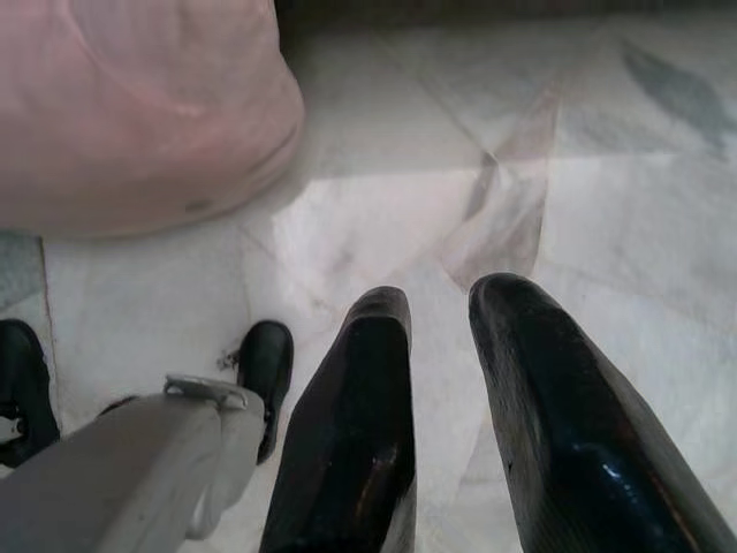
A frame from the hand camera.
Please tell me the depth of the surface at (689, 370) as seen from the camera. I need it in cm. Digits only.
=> 71.3
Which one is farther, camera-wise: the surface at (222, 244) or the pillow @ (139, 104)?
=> surface at (222, 244)
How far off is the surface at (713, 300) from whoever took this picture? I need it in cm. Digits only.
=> 72.1
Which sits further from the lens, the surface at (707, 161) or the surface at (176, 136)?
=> surface at (707, 161)
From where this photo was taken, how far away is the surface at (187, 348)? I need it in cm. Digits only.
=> 65.4
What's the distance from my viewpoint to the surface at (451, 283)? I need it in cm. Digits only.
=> 68.0
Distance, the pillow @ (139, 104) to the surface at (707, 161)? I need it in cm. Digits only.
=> 80.0
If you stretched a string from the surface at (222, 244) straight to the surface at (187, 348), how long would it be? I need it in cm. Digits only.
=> 15.6
